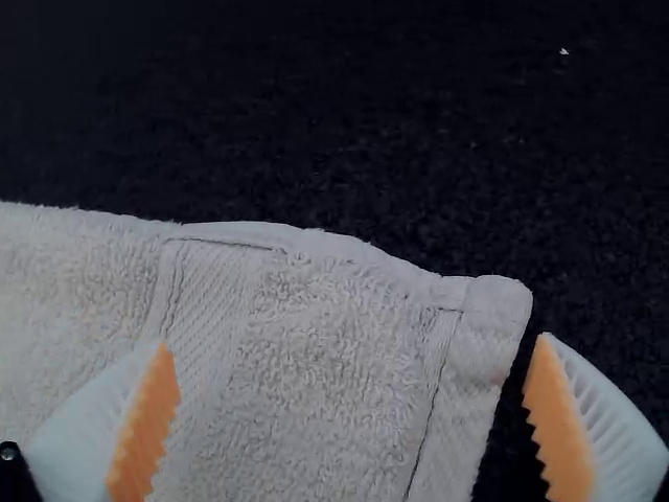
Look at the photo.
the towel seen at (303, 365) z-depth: 12 centimetres.
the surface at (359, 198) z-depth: 14 centimetres.
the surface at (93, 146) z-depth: 17 centimetres.
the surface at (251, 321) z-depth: 12 centimetres.
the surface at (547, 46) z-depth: 15 centimetres.
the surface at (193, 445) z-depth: 12 centimetres.
